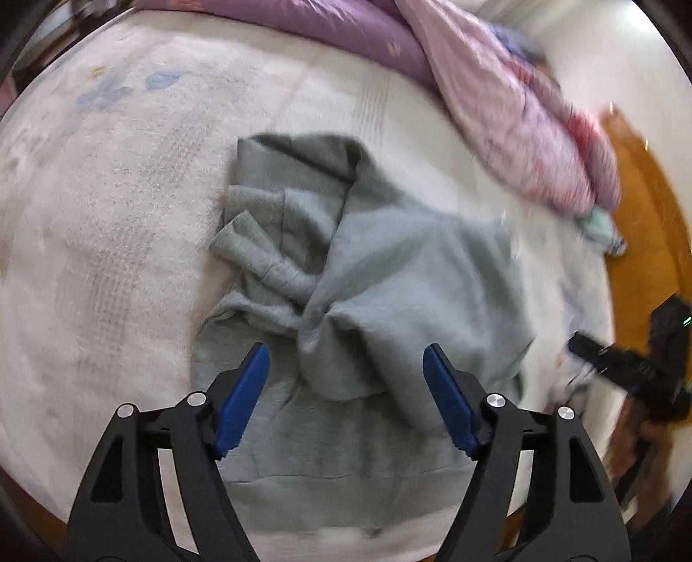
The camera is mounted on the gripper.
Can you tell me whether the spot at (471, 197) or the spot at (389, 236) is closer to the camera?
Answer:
spot at (389, 236)
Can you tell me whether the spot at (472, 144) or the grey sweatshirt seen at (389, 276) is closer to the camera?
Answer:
grey sweatshirt seen at (389, 276)
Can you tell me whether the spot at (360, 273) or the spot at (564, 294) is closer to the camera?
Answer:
spot at (360, 273)
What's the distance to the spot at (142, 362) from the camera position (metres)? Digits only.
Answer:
0.168
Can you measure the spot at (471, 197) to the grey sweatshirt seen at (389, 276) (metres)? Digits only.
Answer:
0.287
